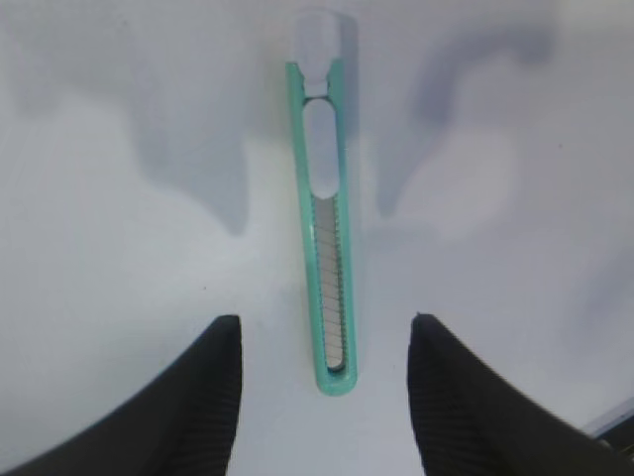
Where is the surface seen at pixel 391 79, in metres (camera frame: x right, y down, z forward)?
(0.022, -0.042, 0.144)

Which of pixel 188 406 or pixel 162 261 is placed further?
pixel 162 261

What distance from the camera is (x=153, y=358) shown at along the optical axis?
0.166 metres

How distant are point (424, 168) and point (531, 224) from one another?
0.148 feet

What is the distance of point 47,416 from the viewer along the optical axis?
168mm

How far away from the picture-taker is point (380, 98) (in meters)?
0.146

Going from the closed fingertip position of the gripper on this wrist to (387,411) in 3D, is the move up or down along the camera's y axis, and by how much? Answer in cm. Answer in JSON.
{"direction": "down", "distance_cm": 4.1}

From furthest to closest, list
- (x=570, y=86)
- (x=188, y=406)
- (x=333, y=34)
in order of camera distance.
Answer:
(x=570, y=86)
(x=333, y=34)
(x=188, y=406)

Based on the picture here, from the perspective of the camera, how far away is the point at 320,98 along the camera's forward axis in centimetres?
13.3

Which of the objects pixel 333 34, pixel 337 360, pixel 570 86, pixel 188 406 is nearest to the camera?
pixel 188 406

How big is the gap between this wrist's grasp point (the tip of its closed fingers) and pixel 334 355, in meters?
0.056

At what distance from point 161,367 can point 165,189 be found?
64mm

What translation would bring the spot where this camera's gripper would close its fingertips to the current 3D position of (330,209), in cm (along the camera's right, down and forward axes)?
(0.2, -3.5, 3.1)

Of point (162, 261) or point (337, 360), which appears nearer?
point (162, 261)

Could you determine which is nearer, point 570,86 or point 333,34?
point 333,34

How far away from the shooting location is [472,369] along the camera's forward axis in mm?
91

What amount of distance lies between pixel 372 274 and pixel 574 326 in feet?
0.276

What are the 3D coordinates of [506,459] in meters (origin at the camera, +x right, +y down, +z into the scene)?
(0.025, 0.031, 0.065)

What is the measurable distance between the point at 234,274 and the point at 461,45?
0.099 m

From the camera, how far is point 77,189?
0.468 feet

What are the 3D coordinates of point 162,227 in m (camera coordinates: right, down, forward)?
(-0.048, 0.002, 0.150)

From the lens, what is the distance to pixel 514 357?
0.619ft

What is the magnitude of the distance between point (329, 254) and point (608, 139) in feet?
0.324

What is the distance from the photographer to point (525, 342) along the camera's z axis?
0.613ft

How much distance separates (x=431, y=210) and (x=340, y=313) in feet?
0.153

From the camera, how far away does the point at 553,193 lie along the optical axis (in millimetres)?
165

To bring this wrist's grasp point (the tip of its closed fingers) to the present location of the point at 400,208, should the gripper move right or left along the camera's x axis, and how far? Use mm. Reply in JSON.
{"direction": "right", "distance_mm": 25}
